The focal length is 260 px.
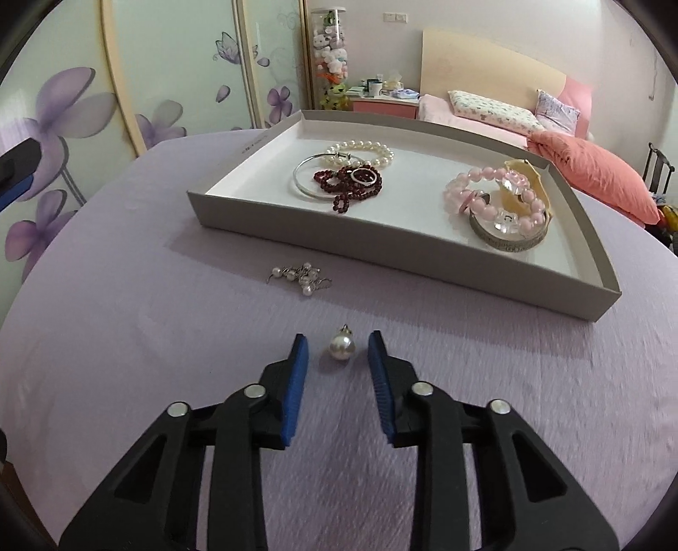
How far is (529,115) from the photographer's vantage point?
117.6 centimetres

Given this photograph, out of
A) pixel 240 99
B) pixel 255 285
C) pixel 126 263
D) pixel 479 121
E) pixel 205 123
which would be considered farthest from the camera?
pixel 479 121

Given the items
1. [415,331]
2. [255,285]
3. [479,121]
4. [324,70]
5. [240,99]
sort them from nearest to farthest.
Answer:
[415,331], [255,285], [240,99], [479,121], [324,70]

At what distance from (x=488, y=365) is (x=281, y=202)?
0.615ft

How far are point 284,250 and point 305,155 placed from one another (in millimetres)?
144

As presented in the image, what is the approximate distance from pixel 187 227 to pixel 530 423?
10.95 inches

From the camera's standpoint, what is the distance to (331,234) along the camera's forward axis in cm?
15.0

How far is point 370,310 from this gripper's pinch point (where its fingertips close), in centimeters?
2.6

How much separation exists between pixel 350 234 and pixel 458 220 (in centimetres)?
9.7

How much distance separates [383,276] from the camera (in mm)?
155

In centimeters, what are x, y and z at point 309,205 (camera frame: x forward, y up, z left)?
(20.1, 5.5, 2.3)

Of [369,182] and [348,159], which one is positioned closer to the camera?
[369,182]

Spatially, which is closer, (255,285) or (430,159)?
(255,285)

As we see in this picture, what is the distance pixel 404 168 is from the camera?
0.778ft

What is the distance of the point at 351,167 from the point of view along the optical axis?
8.51 inches

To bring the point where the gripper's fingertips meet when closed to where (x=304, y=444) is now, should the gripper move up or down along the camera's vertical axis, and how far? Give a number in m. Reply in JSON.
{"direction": "down", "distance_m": 0.038}

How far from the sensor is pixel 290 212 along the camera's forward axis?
148 mm

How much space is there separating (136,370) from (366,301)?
5.85 inches

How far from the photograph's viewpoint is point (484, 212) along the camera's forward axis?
162mm

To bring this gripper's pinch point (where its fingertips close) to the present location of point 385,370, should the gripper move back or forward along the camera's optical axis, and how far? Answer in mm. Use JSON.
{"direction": "back", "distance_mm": 42}

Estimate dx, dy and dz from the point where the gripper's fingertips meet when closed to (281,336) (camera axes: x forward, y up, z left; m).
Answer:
(0.003, 0.004, 0.031)

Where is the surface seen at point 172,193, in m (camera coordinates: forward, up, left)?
(0.242, 0.093, 0.189)

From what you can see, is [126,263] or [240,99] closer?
[126,263]

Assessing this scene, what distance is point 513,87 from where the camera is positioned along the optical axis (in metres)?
1.204

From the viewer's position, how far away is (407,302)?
143mm

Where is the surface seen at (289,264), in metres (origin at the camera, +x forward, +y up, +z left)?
(0.164, 0.007, 0.031)

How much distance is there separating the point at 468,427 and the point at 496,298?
0.102 meters
